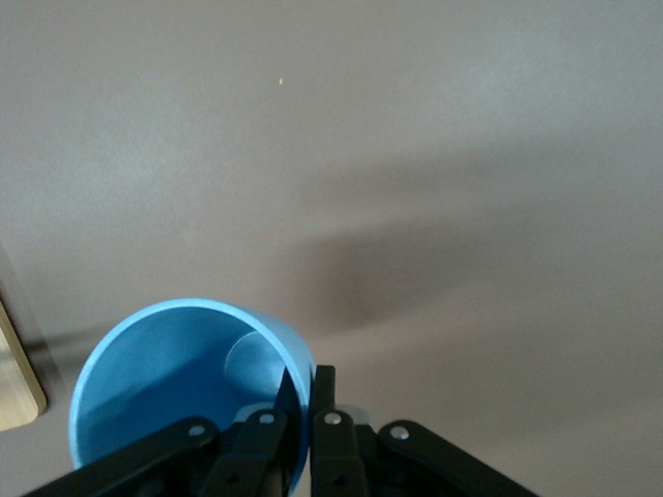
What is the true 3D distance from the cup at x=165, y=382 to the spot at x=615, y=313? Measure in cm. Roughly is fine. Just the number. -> 42
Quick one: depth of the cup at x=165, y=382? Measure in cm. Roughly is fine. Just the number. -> 17
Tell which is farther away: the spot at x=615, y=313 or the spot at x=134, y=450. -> spot at x=615, y=313
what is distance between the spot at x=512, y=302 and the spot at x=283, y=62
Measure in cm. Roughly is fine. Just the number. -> 30
